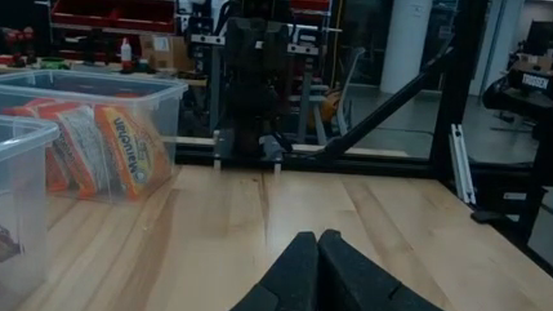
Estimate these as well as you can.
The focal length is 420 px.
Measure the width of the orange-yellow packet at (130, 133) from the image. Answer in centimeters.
~6.9 centimetres
